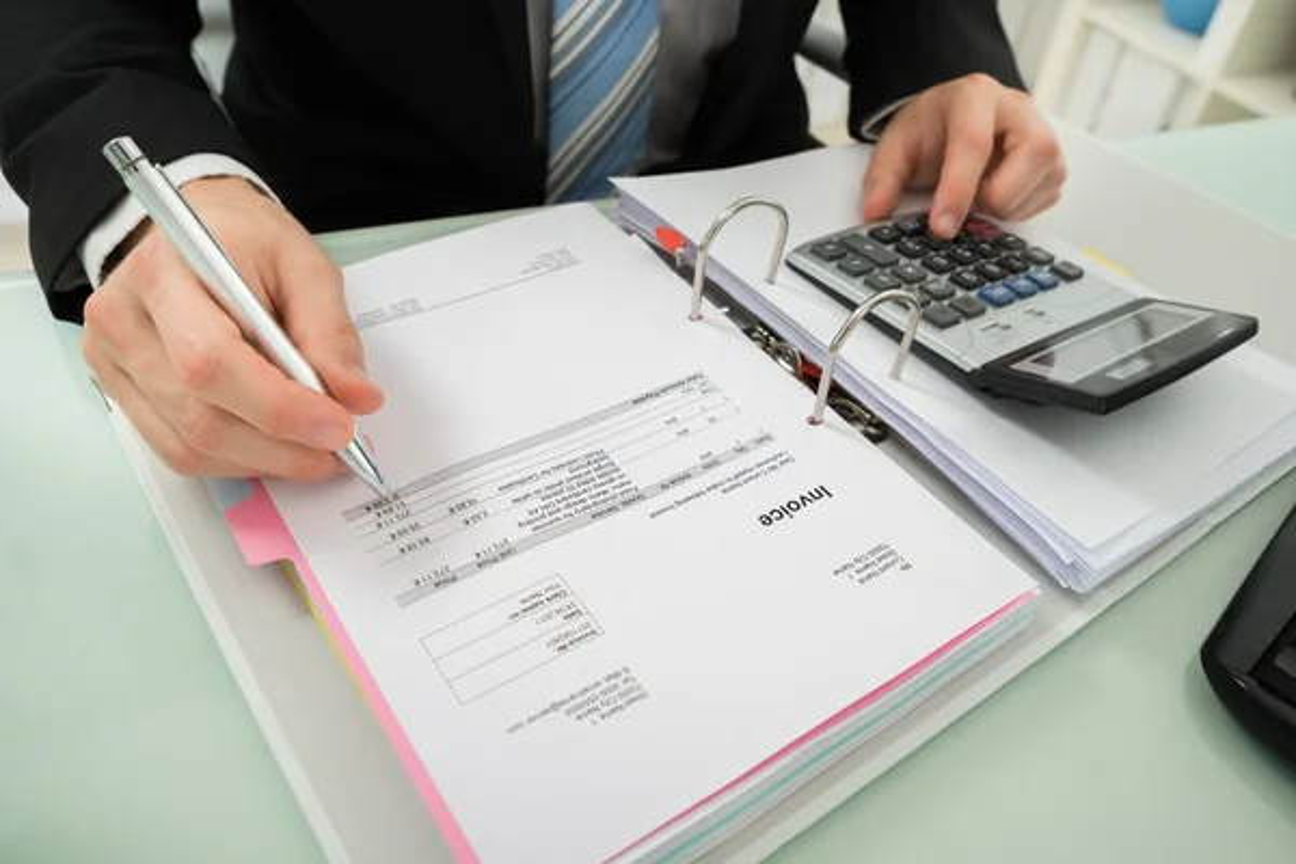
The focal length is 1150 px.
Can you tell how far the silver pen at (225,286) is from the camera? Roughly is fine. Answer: 344mm
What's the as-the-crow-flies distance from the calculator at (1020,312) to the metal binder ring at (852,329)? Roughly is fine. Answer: 95mm
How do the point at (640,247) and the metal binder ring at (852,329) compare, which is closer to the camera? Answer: the metal binder ring at (852,329)
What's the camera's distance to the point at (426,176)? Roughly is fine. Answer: 605mm
